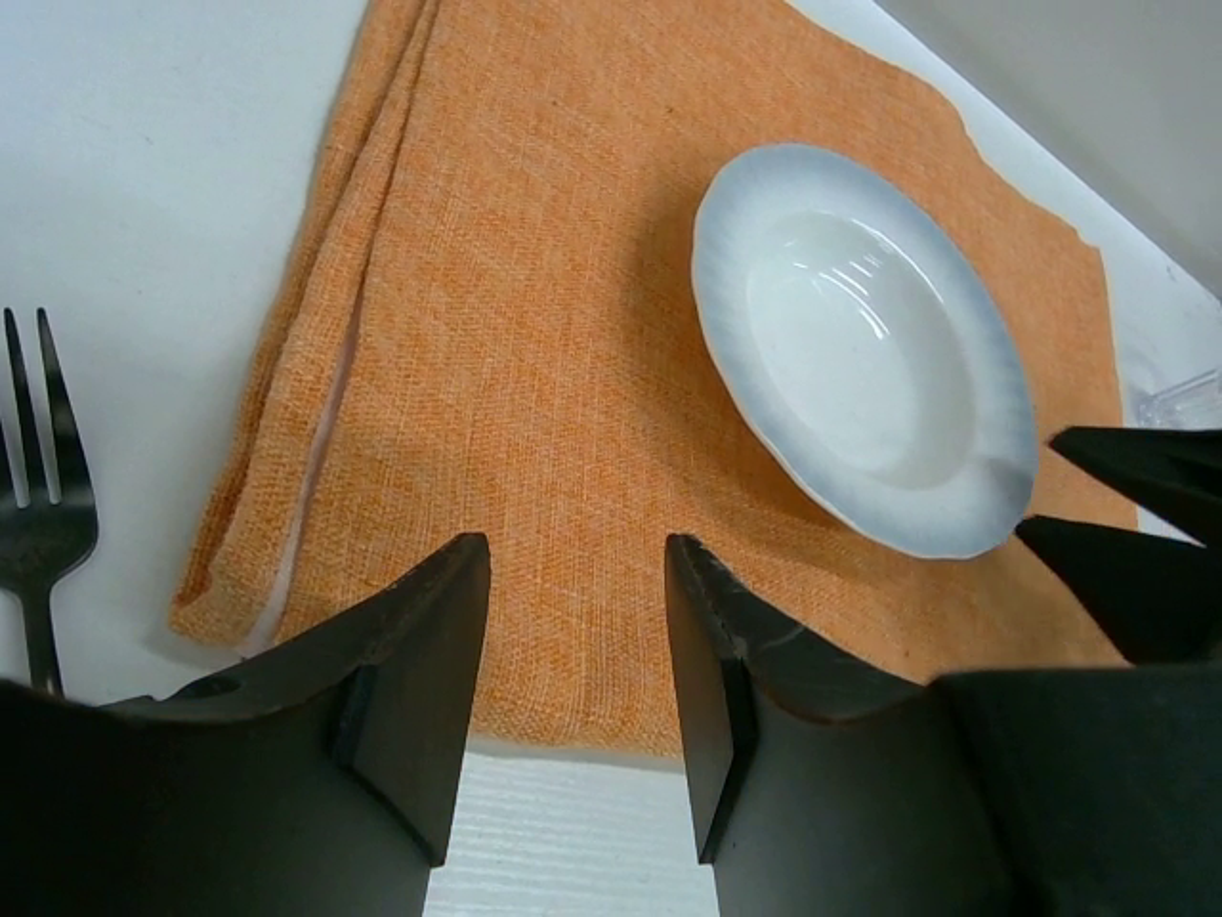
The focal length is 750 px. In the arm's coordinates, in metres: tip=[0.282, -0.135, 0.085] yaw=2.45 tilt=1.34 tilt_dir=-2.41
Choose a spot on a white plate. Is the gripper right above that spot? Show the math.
White plate: pixel (860, 342)
Where the gripper would land: (456, 617)
Gap right in the picture ≈ 0.168 m
Gap up in the picture ≈ 0.136 m
Picture right, in the arm's axes = (cos(yaw), sin(yaw)) = (cos(2.45), sin(2.45)) = (-0.770, 0.638)
Picture up, in the arm's axes = (-sin(yaw), cos(yaw)) = (-0.638, -0.770)
Move = gap right × picture right + gap up × picture up = 0.168 × (-0.770, 0.638) + 0.136 × (-0.638, -0.770) = (-0.216, 0.002) m
Goal = tip + move = (0.282, -0.135) + (-0.216, 0.002) = (0.066, -0.133) m
Length of the move = √((-0.216)² + 0.002²) = 0.216 m
Lined up (within 0.02 m)? 0.216 ≥ 0.02, so no
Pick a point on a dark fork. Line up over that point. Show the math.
Dark fork: pixel (48, 539)
Where the gripper would land: (456, 617)
Gap right in the picture ≈ -0.096 m
Gap up in the picture ≈ 0.008 m
Picture right, in the arm's axes = (cos(yaw), sin(yaw)) = (cos(2.45), sin(2.45)) = (-0.770, 0.638)
Picture up, in the arm's axes = (-sin(yaw), cos(yaw)) = (-0.638, -0.770)
Move = gap right × picture right + gap up × picture up = -0.096 × (-0.770, 0.638) + 0.008 × (-0.638, -0.770) = (0.069, -0.067) m
Goal = tip + move = (0.282, -0.135) + (0.069, -0.067) = (0.351, -0.202) m
Length of the move = √(0.069² + (-0.067)²) = 0.096 m
Lined up before the move (within 0.02 m)? 0.096 ≥ 0.02, so no
